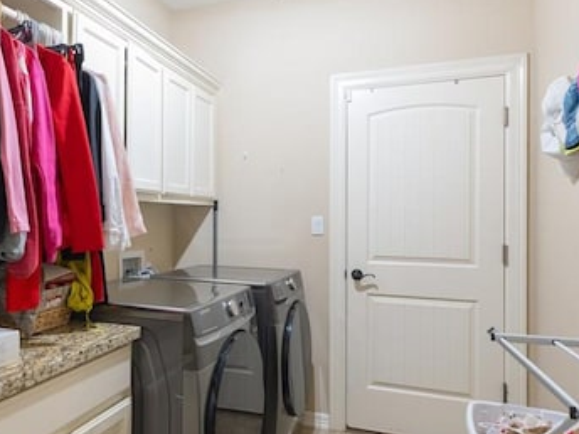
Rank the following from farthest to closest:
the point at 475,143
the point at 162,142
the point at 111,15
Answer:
1. the point at 475,143
2. the point at 162,142
3. the point at 111,15

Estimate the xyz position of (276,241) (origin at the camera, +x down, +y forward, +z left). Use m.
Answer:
(0.15, 3.01, 0.10)

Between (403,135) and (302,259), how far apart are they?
920 millimetres

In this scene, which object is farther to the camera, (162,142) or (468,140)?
(468,140)

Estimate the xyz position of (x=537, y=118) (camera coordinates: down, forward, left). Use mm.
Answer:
(-502, 2707, -1228)

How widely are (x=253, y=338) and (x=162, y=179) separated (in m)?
0.89

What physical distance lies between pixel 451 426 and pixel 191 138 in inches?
83.3

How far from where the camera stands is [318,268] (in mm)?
2959

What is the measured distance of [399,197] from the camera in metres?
2.86

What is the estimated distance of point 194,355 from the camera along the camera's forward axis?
4.99 ft

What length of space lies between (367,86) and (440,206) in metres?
0.79

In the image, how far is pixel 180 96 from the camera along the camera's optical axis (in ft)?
8.29

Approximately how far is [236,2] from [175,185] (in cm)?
140

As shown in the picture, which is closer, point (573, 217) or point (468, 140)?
point (573, 217)

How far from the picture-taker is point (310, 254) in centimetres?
297

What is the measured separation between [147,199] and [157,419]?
105 centimetres

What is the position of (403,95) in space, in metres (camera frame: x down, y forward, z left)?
(-0.69, 2.86, -0.61)

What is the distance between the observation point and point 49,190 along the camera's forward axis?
129 centimetres

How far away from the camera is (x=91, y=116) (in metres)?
1.57

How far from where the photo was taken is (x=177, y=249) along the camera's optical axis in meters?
3.11

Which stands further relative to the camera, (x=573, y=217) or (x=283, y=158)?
(x=283, y=158)

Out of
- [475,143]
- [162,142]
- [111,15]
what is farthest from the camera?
[475,143]

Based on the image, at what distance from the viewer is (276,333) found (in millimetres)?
2313
